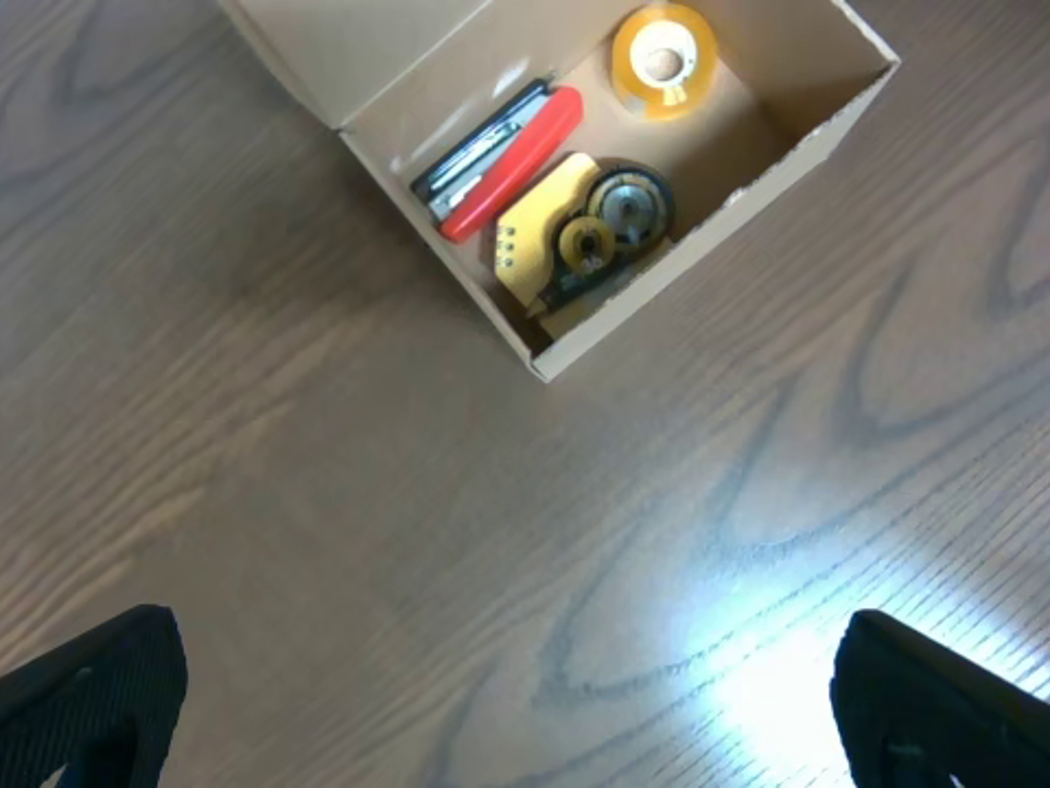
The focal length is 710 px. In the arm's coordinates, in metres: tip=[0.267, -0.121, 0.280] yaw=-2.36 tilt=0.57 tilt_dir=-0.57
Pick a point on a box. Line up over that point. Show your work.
Box: pixel (401, 68)
Spot straight below the gripper: (575, 512)
Offset right in the picture ≈ -0.070 m
Offset up in the picture ≈ 0.195 m
Picture right, in the arm's axes = (cos(yaw), sin(yaw)) = (cos(-2.36), sin(-2.36)) = (-0.710, -0.704)
Picture up, in the arm's axes = (-sin(yaw), cos(yaw)) = (0.704, -0.710)
Move = offset right * picture right + offset up * picture up = -0.070 * (-0.710, -0.704) + 0.195 * (0.704, -0.710) = (0.187, -0.089) m
New position = tip + move = (0.267, -0.121) + (0.187, -0.089) = (0.454, -0.210) m
Distance to move = sqrt(0.187^2 + (-0.089)^2) = 0.207 m
Lined up before moving (within 0.02 m)? 0.207 >= 0.02, so no
